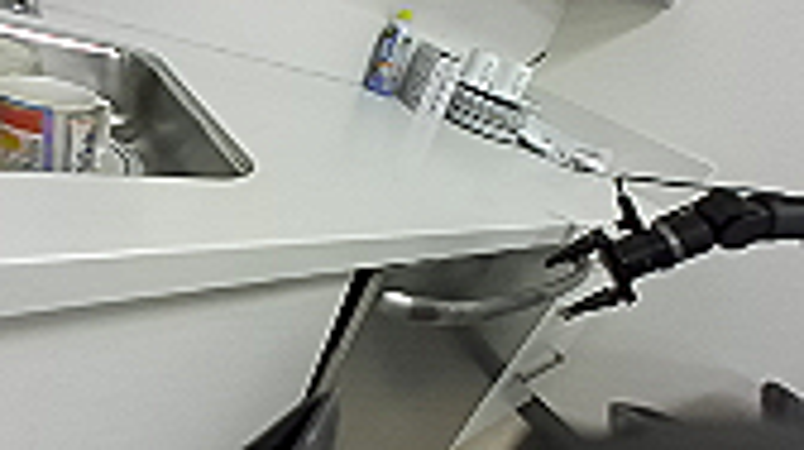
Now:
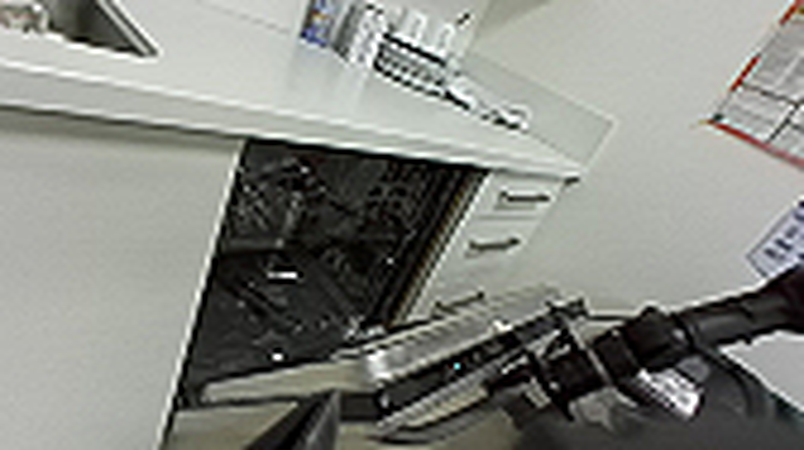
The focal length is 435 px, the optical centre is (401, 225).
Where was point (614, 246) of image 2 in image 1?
[717, 306]
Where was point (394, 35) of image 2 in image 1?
[468, 83]
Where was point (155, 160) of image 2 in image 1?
[259, 308]
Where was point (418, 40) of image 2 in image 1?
[490, 84]
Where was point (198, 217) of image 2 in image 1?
[299, 355]
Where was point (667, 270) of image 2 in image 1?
[787, 337]
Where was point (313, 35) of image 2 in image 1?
[379, 86]
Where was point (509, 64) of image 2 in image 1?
[580, 100]
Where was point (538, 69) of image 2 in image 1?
[615, 106]
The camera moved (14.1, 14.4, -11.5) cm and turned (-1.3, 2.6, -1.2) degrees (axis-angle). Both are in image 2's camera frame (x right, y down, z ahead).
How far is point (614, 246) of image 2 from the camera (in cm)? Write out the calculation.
In image 1: (717, 306)
Lens distortion: small
Corrected for the turn = (717, 306) rotated by (1.3, -2.6, 1.2) degrees = (685, 300)
Disparity in x = 685 - 614 = 71 px
Pixels from centre = 685 - 401 = 284 px
Depth = (focal length * move right - pixels from centre * move ahead) / disparity = (435 * 14.1 - 284 * (-11.5)) / 71 = (6133.5 - (-3266)) / 71 = 9399.5 / 71 = 132.4 cm
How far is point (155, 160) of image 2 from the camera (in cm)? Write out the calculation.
In image 1: (259, 308)
Lens distortion: small
Corrected for the turn = (259, 308) rotated by (1.3, -2.6, 1.2) degrees = (236, 296)
Disparity in y = 296 - 160 = 136 px
Pixels from centre = 296 - 225 = 71 px
Depth = (focal length * move down - pixels from centre * move ahead) / disparity = (435 * 14.4 - 71 * (-11.5)) / 136 = (6264 - (-816.5)) / 136 = 7080.5 / 136 = 52.1 cm
